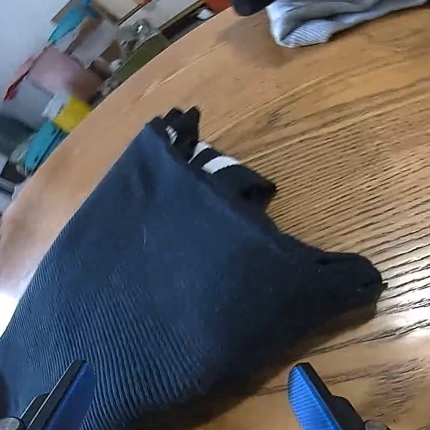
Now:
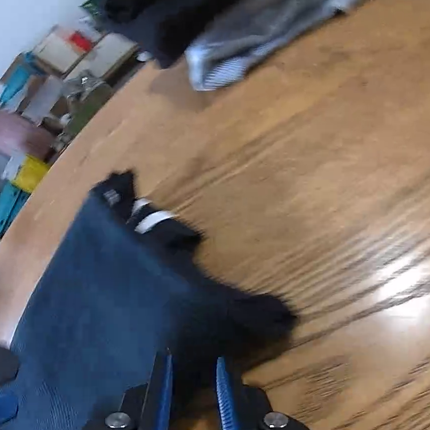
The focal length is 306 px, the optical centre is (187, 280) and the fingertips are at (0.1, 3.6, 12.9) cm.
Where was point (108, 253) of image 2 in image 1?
[163, 192]
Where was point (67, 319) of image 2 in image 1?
[103, 259]
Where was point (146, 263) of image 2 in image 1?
[212, 207]
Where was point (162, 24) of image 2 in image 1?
out of view
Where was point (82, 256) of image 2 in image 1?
[130, 193]
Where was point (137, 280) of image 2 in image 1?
[197, 224]
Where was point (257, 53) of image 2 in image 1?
[345, 21]
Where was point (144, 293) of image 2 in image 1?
[205, 240]
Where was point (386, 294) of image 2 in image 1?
out of view
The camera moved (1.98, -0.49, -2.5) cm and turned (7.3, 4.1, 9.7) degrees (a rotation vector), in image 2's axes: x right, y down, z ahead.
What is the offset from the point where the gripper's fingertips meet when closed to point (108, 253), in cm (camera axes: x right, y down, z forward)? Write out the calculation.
Match in image 1: (163, 192)
Lens distortion: too large to triangulate
Estimated depth: about 19.3 cm
Right of the camera = (x - centre x) * depth / focal length = (108 - 187) * 19.3 / 306 = -5.0 cm
Down from the camera = (y - centre y) * depth / focal length = (253 - 280) * 19.3 / 306 = -1.7 cm
From the fingertips = (right, down, depth) - fingertips = (-5.0, -1.7, 19.3) - (0.1, 3.6, 12.9) = (-5.1, -5.3, 6.4) cm
Between the fingers? no
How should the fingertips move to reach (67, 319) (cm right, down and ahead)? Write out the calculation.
Match in image 1: (103, 259)
Lens distortion: too large to triangulate
Estimated depth: about 20.7 cm
Right of the camera: about -8.6 cm
Down from the camera: about 2.8 cm
From the fingertips = (right, down, depth) - fingertips = (-8.6, 2.8, 20.7) - (0.1, 3.6, 12.9) = (-8.7, -0.8, 7.8) cm
Between the fingers? no
